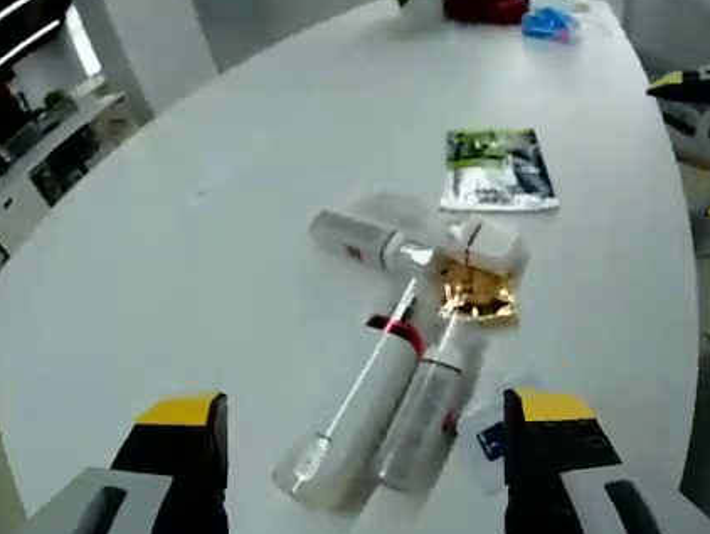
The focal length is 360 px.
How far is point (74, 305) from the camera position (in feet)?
1.24

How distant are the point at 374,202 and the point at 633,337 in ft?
0.84

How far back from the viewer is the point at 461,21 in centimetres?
82.9

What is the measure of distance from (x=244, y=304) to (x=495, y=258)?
8.65 inches

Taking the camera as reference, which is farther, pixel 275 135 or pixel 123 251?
pixel 275 135

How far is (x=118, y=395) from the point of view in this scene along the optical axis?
0.27m

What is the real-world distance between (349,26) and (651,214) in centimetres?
114.1

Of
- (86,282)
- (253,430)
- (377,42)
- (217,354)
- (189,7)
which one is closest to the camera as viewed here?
(253,430)

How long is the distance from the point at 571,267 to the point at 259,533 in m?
0.31

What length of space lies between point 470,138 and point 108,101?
2316mm

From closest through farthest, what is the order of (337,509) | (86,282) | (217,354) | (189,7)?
(337,509) → (217,354) → (86,282) → (189,7)

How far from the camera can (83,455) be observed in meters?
0.23

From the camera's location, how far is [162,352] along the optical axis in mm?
297

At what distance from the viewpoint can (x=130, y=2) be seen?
1.55 m

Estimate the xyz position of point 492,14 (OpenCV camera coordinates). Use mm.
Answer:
(379, -682, 742)

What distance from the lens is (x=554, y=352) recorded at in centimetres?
22.1

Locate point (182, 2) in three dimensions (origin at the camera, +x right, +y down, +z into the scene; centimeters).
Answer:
(-129.8, -193.9, 187.9)

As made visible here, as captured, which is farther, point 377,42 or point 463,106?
point 377,42

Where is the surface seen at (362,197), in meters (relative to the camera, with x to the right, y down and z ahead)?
(0.008, -0.067, 0.345)

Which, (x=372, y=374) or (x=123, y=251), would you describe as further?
(x=123, y=251)

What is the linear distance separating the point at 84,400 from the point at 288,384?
0.24 meters

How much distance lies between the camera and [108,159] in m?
0.74

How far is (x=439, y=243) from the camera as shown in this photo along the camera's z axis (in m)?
0.28
